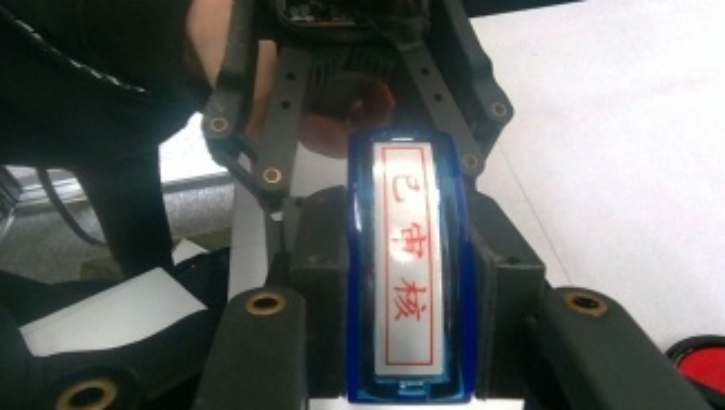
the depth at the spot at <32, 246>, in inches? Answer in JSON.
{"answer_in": 49.8}
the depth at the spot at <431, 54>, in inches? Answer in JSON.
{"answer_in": 6.8}
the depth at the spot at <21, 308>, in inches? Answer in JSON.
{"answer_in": 12.7}
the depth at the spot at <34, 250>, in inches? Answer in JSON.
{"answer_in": 49.3}
